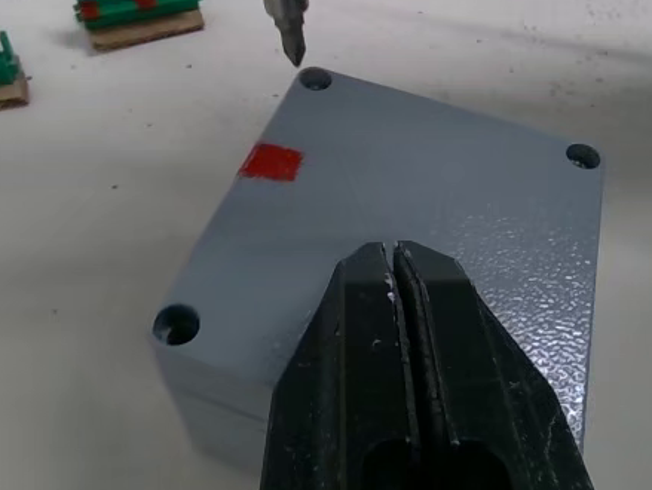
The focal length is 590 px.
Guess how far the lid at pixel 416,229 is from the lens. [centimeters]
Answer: I'd estimate 11.1 cm.
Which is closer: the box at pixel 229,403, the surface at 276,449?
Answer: The surface at 276,449 is closer.
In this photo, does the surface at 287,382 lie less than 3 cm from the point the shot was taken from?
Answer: no
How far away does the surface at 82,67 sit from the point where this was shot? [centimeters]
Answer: 21.2 cm.
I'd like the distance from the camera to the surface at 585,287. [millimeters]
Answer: Maybe 108 mm.
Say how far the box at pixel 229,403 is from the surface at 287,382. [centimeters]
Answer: About 3.6 cm, straight-line.
